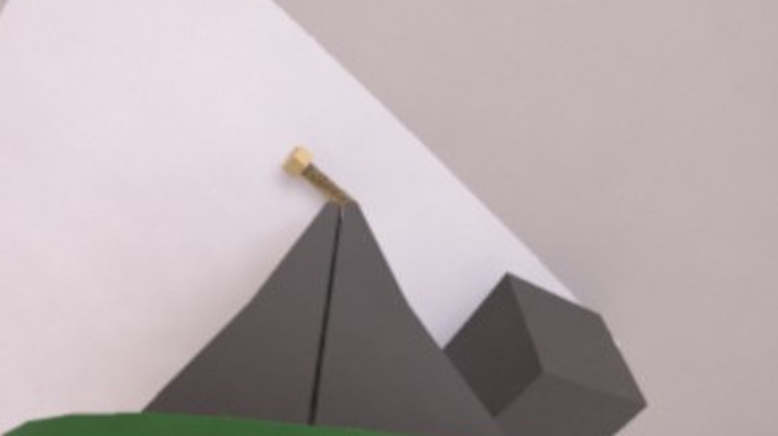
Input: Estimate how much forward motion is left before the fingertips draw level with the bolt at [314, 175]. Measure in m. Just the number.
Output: 0.010
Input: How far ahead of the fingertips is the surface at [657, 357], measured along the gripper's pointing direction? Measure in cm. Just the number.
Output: 1.3
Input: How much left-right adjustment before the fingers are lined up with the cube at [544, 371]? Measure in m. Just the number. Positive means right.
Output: 0.052
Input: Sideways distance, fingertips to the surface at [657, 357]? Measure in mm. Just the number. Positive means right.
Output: 127
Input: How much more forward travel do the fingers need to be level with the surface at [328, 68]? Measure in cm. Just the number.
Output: 1.7
